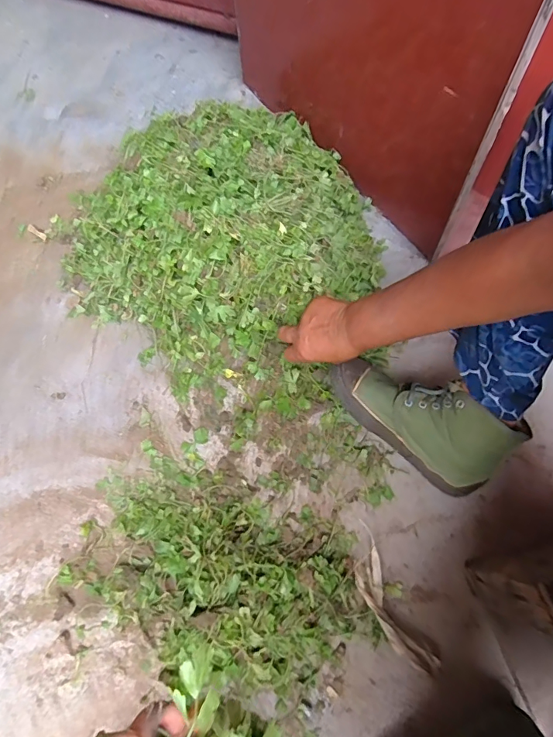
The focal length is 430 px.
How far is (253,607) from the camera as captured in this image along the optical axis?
50.8 centimetres

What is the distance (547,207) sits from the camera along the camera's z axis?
14.31 inches

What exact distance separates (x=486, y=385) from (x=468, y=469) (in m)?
0.111

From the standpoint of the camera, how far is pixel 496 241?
34.1 centimetres

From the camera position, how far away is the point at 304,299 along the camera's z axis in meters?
0.601

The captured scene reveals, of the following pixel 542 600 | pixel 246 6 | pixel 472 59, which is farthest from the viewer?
pixel 246 6

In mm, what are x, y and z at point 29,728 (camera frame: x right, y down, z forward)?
(-278, 405, 485)

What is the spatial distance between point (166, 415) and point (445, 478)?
380mm

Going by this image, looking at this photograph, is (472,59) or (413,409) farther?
(472,59)

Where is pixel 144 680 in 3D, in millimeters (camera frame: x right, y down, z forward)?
(-154, 364, 504)

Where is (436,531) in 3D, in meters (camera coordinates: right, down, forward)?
(0.211, 0.215, 0.570)

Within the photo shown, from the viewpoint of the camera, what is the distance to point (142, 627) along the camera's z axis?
518mm

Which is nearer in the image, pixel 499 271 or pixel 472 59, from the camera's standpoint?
pixel 499 271

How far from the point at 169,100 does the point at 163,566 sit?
0.831 metres

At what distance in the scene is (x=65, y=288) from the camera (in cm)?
68.1

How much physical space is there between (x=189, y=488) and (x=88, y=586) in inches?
6.43

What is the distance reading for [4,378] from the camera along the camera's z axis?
2.043ft

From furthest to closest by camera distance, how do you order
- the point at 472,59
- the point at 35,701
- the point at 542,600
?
the point at 472,59 → the point at 35,701 → the point at 542,600

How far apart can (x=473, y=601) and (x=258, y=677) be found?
278 millimetres

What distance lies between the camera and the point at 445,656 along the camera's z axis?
1.715 feet

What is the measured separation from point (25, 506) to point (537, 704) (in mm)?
665

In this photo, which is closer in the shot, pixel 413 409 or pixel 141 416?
pixel 413 409

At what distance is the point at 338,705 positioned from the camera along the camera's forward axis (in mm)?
504
